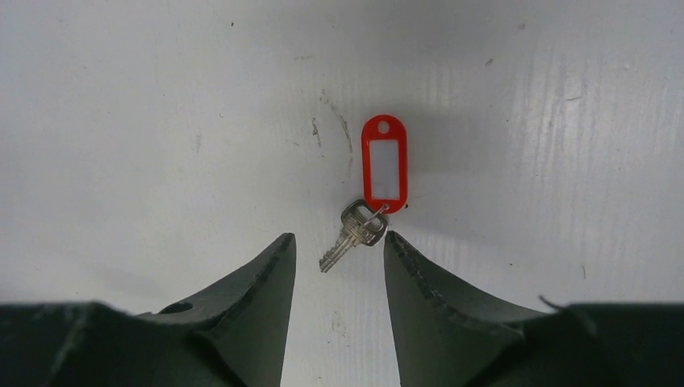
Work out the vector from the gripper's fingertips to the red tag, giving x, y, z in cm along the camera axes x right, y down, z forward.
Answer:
(2.1, -4.7, 1.7)
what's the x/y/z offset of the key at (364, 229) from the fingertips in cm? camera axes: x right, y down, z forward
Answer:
(1.3, 0.0, 3.4)
